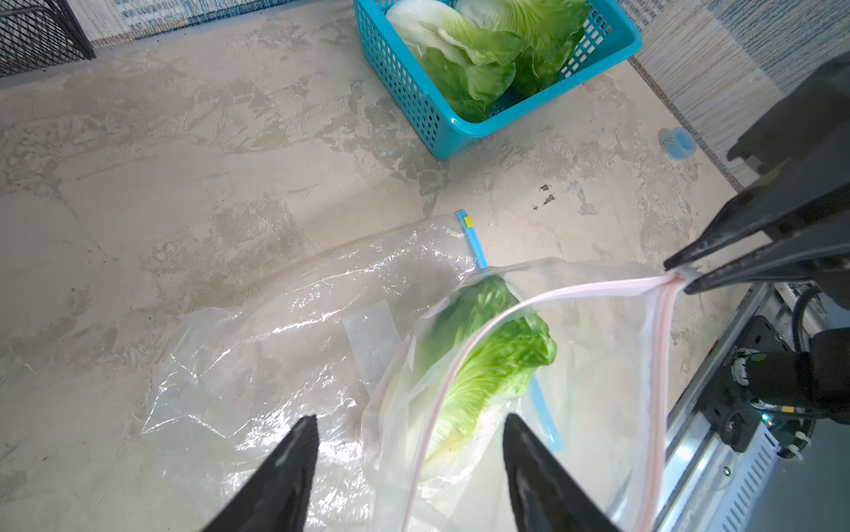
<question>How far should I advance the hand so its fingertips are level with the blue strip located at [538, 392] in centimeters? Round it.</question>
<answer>approximately 18 centimeters</answer>
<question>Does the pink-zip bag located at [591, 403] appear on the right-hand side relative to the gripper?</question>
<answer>yes</answer>
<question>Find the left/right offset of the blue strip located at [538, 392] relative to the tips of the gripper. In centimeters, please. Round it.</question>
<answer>right by 15 centimeters</answer>
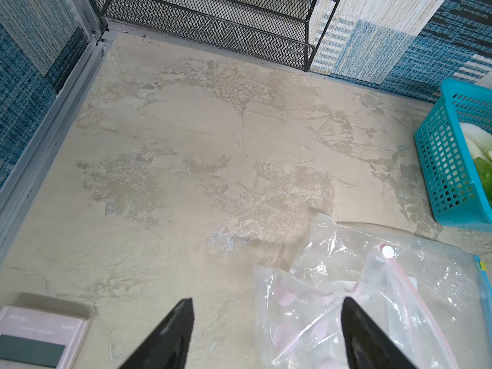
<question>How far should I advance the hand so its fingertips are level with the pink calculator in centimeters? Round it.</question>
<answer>approximately 6 centimeters</answer>
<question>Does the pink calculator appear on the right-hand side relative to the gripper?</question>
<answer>no</answer>
